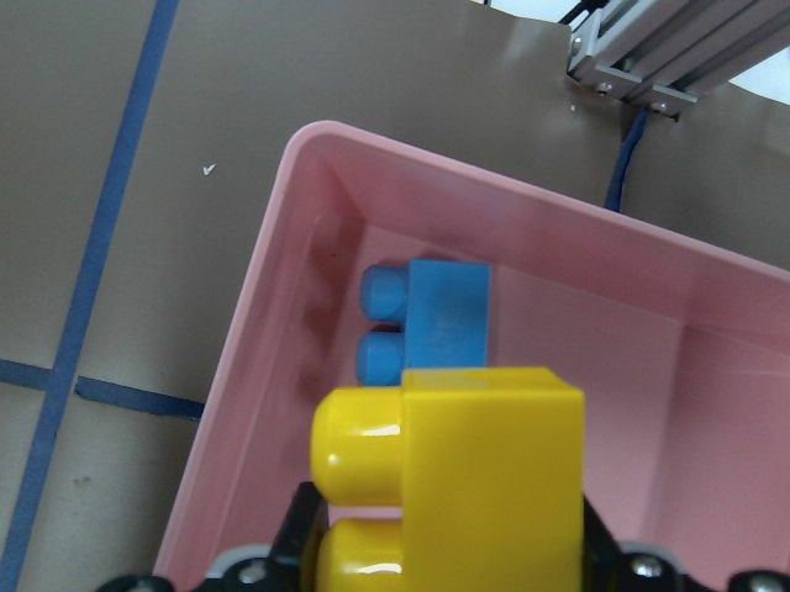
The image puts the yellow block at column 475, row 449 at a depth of 4.6 inches.
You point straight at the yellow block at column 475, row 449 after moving 0.1 inches to the right and 1.2 inches up.
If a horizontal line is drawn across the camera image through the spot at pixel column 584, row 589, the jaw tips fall above it.
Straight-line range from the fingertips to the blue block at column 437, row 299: 4.5 inches.
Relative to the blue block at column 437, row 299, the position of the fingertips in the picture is lower.
